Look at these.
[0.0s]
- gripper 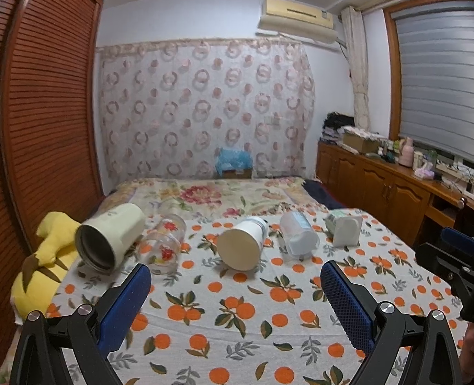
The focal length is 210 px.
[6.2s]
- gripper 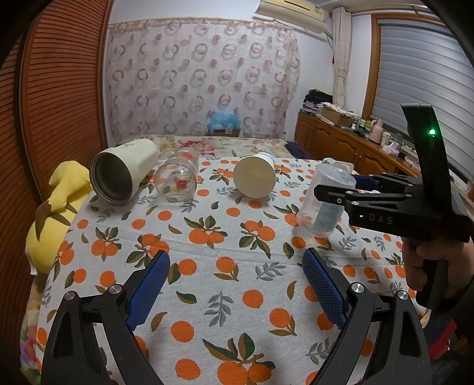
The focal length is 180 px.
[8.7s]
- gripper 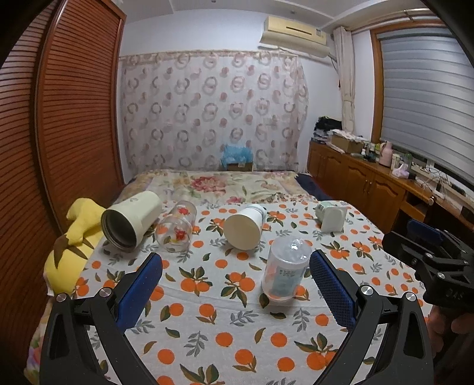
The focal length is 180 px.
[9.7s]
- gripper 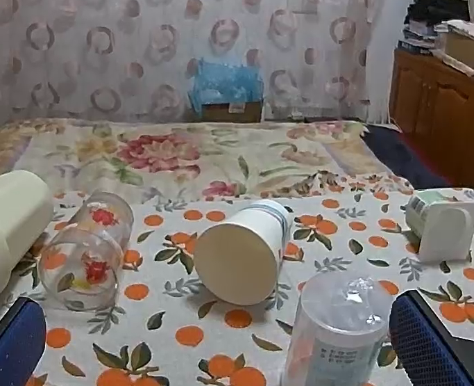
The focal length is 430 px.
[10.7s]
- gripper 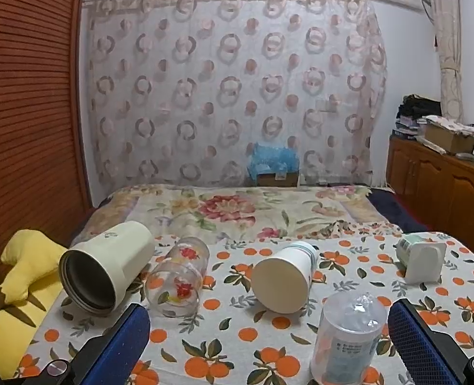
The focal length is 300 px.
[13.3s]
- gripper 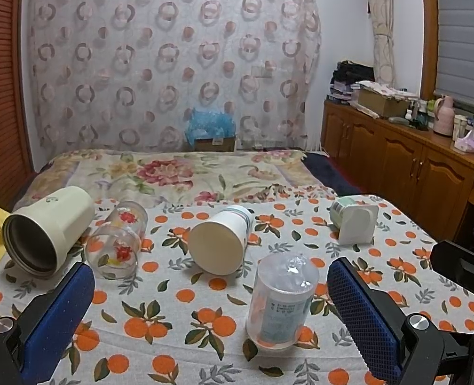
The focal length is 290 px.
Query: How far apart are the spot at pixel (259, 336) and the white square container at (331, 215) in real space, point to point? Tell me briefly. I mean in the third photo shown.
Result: approx 29.9 cm
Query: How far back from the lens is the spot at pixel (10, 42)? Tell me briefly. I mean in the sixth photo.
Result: Estimated at 84.0 cm.
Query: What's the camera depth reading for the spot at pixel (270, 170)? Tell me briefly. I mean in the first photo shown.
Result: The camera is 230.4 cm from the spot at pixel (270, 170).
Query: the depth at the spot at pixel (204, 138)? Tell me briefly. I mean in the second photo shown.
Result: Maybe 138.5 cm.
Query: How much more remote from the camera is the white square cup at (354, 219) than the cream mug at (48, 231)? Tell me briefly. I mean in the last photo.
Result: I'd say 13.1 cm.
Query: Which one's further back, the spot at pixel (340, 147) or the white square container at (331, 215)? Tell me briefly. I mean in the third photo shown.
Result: It's the spot at pixel (340, 147).
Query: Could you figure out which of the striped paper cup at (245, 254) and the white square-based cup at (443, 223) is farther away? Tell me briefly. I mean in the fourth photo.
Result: The farther one is the white square-based cup.
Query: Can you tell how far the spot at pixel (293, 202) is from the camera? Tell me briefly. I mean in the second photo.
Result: Roughly 31.0 cm from the viewpoint.
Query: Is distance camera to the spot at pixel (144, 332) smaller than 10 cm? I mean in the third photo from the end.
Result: No.
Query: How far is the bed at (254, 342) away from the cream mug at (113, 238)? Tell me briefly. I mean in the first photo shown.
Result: That's roughly 24.4 cm.
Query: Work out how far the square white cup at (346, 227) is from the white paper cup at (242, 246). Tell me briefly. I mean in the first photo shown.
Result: Roughly 21.3 cm in a straight line.
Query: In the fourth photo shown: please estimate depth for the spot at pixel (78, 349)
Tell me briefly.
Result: I'd estimate 28.5 cm.
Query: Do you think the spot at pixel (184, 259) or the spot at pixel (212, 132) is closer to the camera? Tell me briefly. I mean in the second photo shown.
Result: It looks like the spot at pixel (184, 259) is nearer.
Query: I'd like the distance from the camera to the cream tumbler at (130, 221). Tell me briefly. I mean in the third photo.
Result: Estimated at 27.2 cm.
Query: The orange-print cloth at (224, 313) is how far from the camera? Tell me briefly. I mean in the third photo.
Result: Estimated at 21.4 cm.
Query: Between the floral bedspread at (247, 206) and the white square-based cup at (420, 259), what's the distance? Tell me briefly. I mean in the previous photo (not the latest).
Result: roughly 103.4 cm
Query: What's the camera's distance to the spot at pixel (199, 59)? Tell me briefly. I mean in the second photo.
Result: 153.8 cm, roughly.
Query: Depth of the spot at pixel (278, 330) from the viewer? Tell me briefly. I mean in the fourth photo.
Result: About 31.7 cm from the camera.
